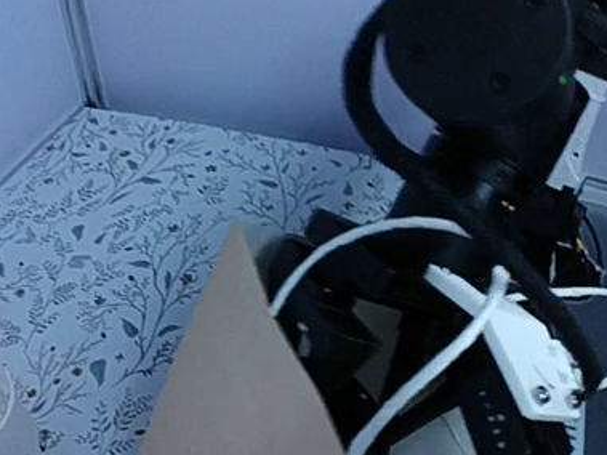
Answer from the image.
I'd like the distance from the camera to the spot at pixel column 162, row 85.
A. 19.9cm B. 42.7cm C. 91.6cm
C
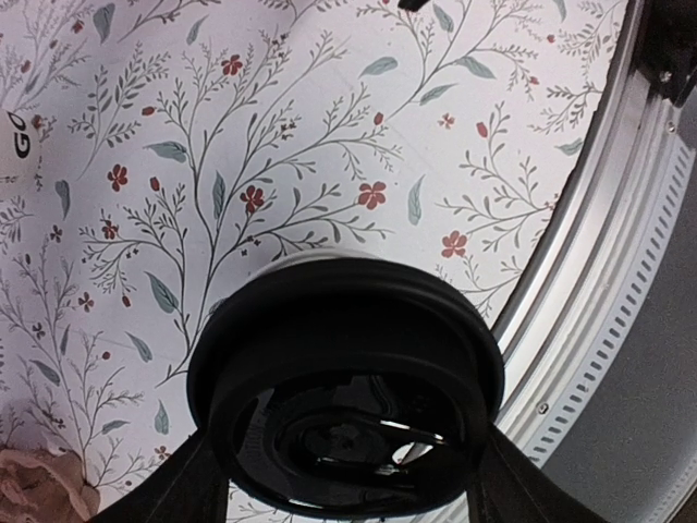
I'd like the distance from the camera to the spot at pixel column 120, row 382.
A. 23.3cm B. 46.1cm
A
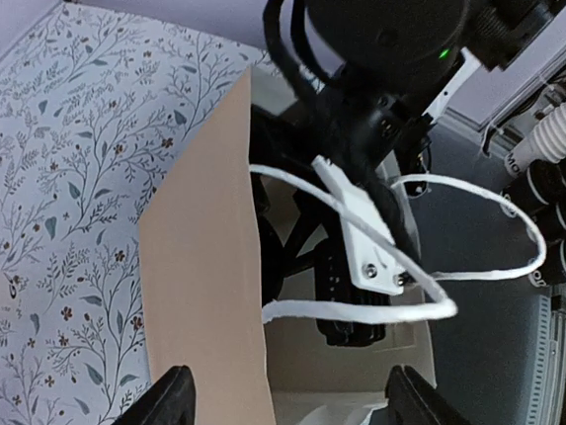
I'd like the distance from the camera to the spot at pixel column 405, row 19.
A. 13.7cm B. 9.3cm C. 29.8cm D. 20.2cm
B
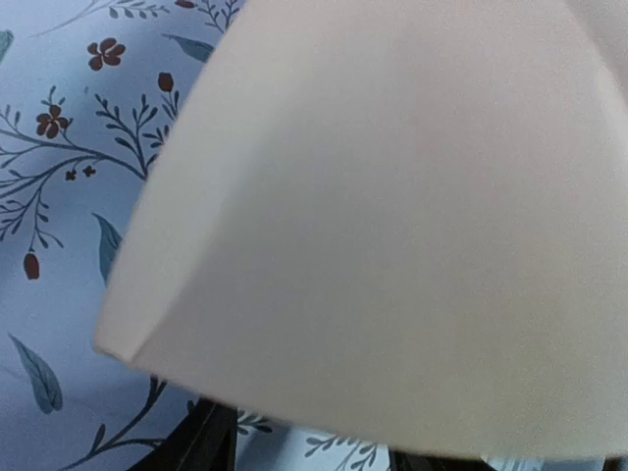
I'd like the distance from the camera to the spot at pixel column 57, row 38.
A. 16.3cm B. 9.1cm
B
